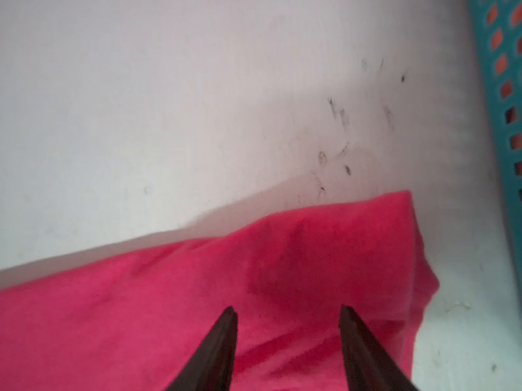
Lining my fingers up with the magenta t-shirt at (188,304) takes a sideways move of 51mm to the left.
